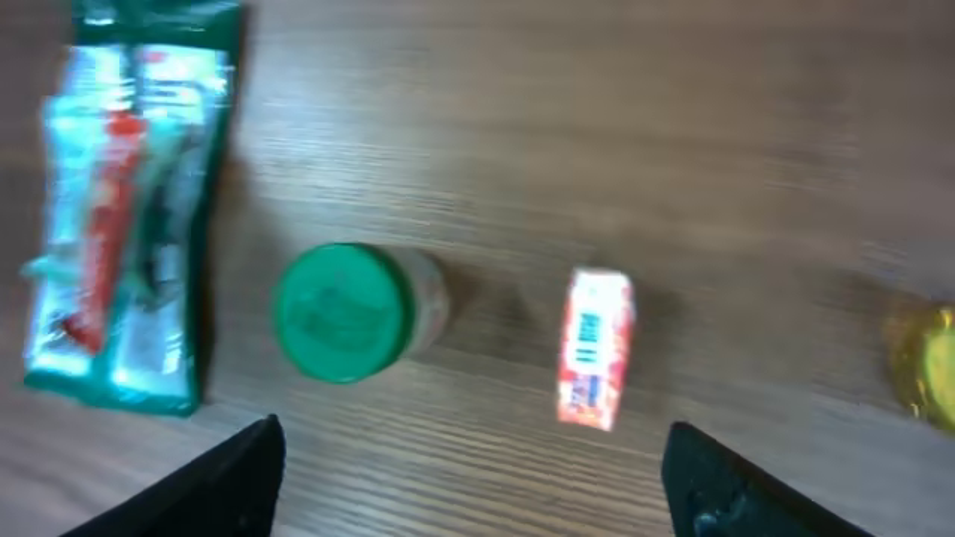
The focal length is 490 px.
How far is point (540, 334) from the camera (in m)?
0.284
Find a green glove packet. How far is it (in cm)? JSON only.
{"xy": [181, 178], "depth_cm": 32.0}
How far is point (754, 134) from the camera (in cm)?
25.5
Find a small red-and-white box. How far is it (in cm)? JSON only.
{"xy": [599, 346], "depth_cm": 22.4}
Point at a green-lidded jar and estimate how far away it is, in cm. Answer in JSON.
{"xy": [346, 311], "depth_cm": 22.1}
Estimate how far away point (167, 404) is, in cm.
33.1
